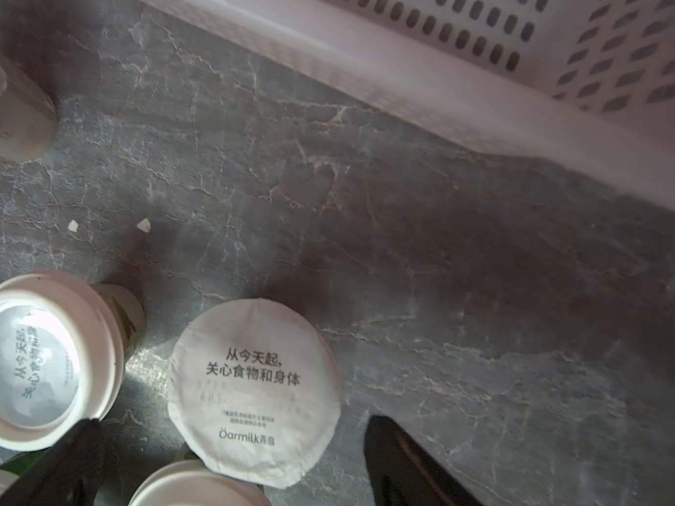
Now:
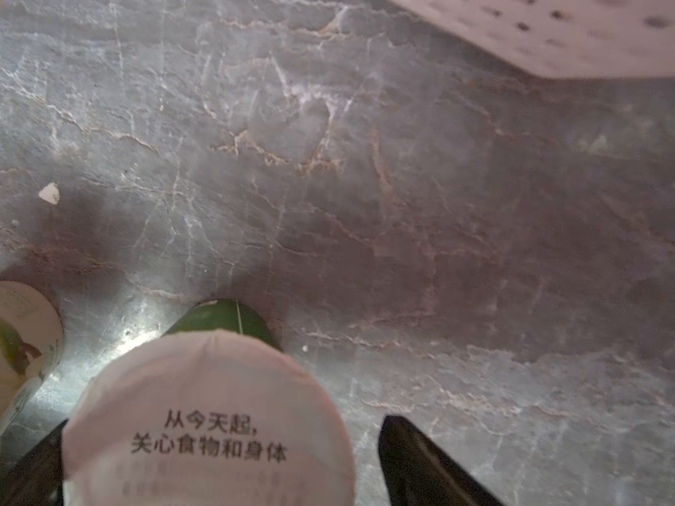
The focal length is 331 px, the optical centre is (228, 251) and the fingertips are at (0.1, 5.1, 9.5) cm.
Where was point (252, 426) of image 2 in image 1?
[278, 361]
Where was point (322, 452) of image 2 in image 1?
[323, 383]
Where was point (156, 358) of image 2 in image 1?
[223, 314]
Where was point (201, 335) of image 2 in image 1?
[249, 301]
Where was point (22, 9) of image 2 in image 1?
[136, 110]
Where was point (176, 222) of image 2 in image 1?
[228, 246]
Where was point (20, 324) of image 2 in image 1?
[127, 308]
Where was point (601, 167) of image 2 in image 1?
[535, 212]
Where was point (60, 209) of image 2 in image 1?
[150, 235]
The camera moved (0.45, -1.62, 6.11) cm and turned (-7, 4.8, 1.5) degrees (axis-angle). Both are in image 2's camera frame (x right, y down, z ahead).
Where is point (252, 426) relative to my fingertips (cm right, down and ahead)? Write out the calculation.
Same point in image 1: (278, 361)
Lens distortion: small
With the camera's turn undone = (278, 361) rotated by (7, -4.8, -1.5) degrees = (251, 316)
Shift in y = 316 − 426 = -110 px
Pixels from centre = 316 − 251 = 65 px
Depth = (focal length × move down − pixels from centre × move ahead) ÷ shift = (331 × (-1.62) − 65 × 6.11) ÷ (-110) = (-536.22 − 397.15) ÷ (-110) = -933.37 ÷ (-110) = 8.5 cm
Right of the camera ≈ 0.6 cm
Down from the camera ≈ 4.2 cm
Offset = (right, down, depth) − fingertips = (0.6, 4.2, 8.5) − (0.1, 5.1, 9.5) = (0.5, -0.9, -1.0) cm
If I closed now, would that point be between the fingertips? maybe
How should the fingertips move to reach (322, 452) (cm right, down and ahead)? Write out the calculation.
Same point in image 1: (323, 383)
Lens distortion: small
With the camera's turn undone = (323, 383) rotated by (7, -4.8, -1.5) degrees = (293, 334)
Shift in y = 334 − 452 = -118 px
Pixels from centre = 334 − 251 = 83 px
Depth = (focal length × move down − pixels from centre × move ahead) ÷ shift = (331 × (-1.62) − 83 × 6.11) ÷ (-118) = (-536.22 − 507.13) ÷ (-118) = -1043.35 ÷ (-118) = 8.8 cm
Right of the camera ≈ 2.5 cm
Down from the camera ≈ 5.0 cm
Offset = (right, down, depth) − fingertips = (2.5, 5.0, 8.8) − (0.1, 5.1, 9.5) = (2.4, -0.1, -0.7) cm
If I closed now, would that point be between the fingertips? maybe
